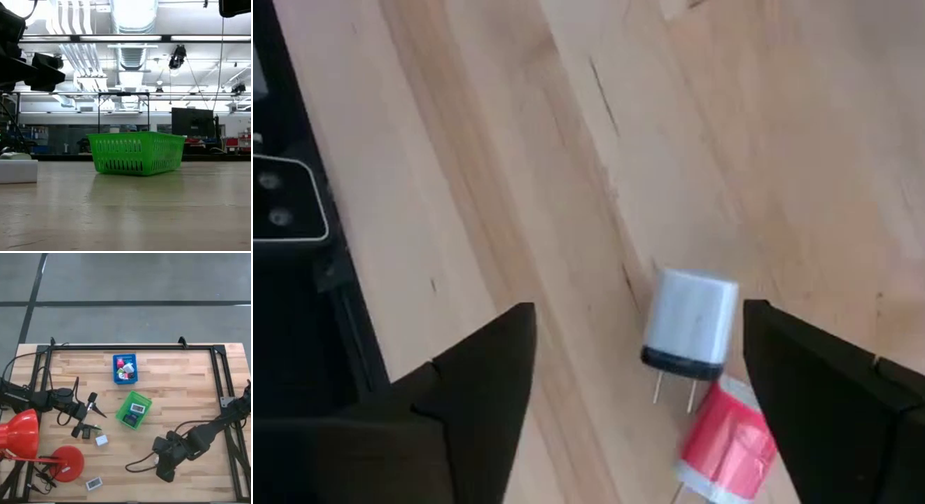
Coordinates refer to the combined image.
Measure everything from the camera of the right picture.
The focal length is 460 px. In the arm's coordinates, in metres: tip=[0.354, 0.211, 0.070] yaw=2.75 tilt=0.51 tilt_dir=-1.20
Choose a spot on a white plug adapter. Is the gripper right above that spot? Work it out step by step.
White plug adapter: pixel (690, 325)
Going straight down, the gripper lands at: (693, 301)
Gap right in the image ≈ -0.001 m
Gap up in the image ≈ -0.008 m
Image right, in the arm's axes = (cos(yaw), sin(yaw)) = (cos(2.75), sin(2.75)) = (-0.924, 0.382)
Image up, in the arm's axes = (-sin(yaw), cos(yaw)) = (-0.382, -0.924)
Move = gap right × image right + gap up × image up = -0.001 × (-0.924, 0.382) + (-0.008) × (-0.382, -0.924) = (0.004, 0.007) m
Target = tip + move = (0.354, 0.211) + (0.004, 0.007) = (0.358, 0.218) m
Distance to move = √(0.004² + 0.007²) = 0.008 m
Lined up (within 0.02 m)? 0.008 < 0.02, so yes
